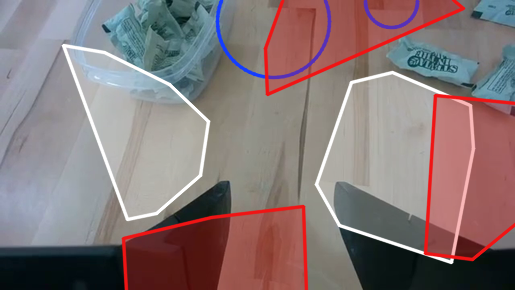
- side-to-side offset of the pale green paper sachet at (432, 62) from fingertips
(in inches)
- 4.5 inches right
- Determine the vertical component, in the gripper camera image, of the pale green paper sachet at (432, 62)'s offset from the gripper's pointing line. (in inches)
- 1.9 inches up
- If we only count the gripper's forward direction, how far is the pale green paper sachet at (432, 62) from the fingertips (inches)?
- ~4.0 inches
